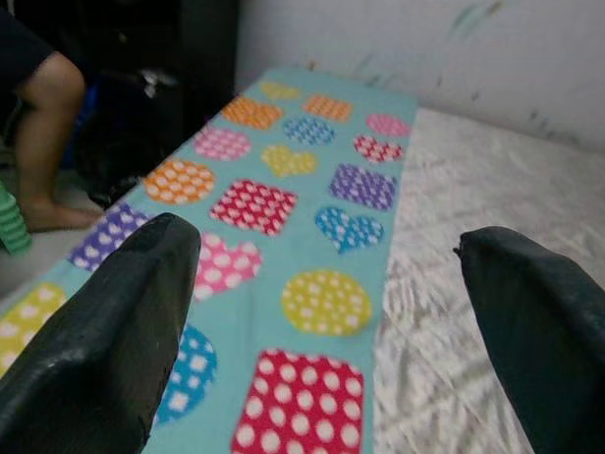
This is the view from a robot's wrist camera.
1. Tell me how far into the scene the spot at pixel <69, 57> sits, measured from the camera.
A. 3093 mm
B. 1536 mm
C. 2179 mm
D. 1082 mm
D
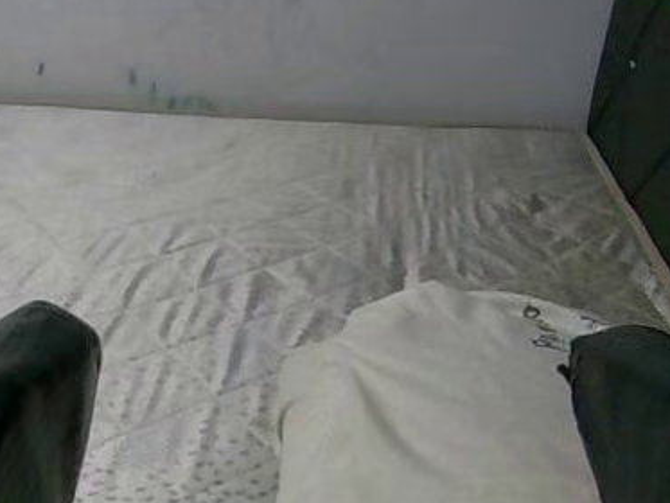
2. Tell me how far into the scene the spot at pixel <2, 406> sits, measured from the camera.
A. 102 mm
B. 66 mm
B
